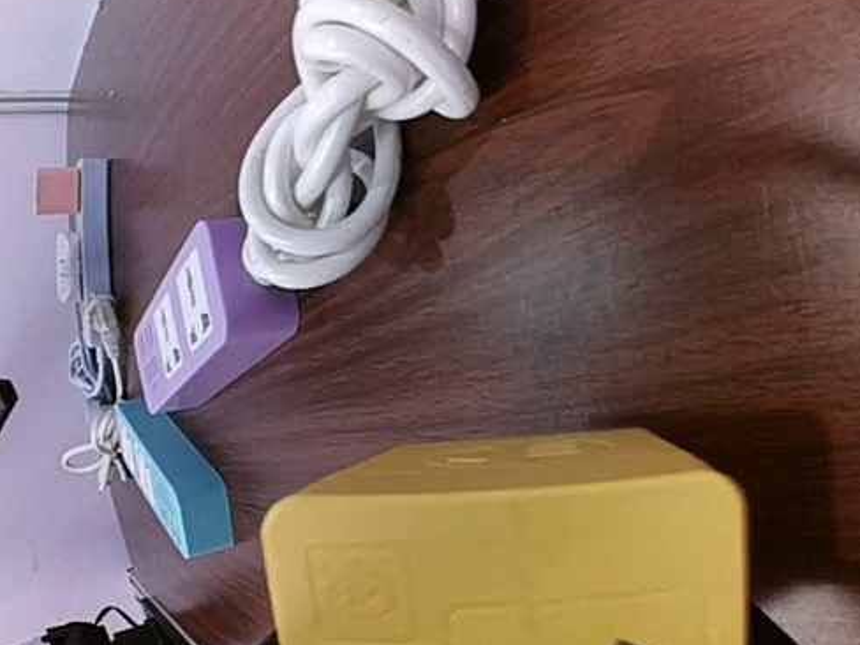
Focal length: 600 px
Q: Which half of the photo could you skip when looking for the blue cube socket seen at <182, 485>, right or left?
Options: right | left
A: right
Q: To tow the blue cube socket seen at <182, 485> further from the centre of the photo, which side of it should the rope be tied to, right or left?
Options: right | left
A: left
